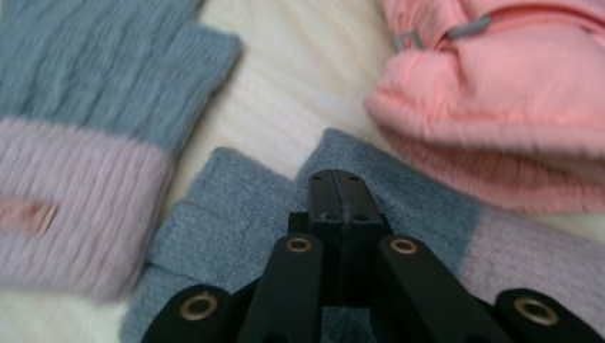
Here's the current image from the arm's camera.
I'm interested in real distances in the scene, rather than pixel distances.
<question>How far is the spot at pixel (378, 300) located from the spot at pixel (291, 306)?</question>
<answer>29 millimetres</answer>
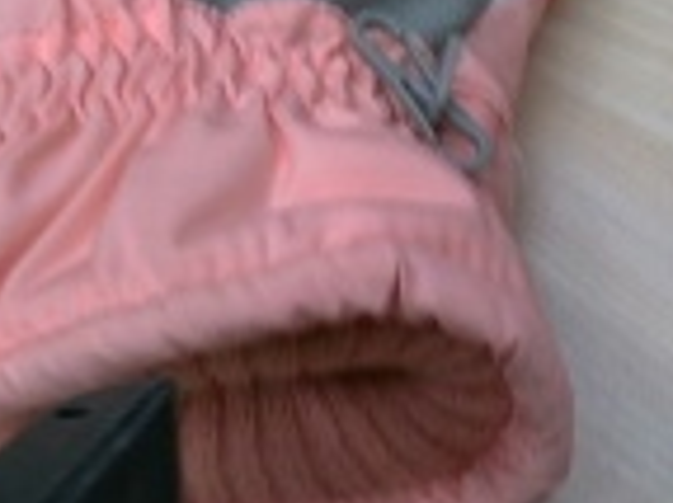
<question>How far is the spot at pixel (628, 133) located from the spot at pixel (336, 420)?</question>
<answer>79 millimetres</answer>
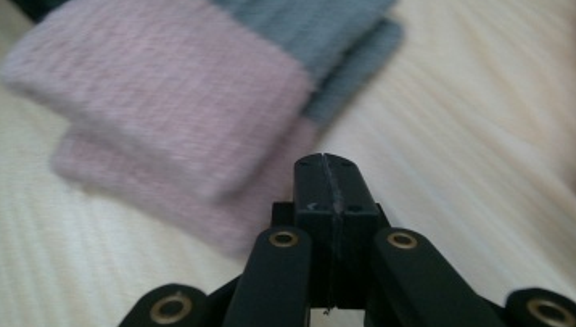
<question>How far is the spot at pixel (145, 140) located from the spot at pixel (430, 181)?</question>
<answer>98 millimetres</answer>
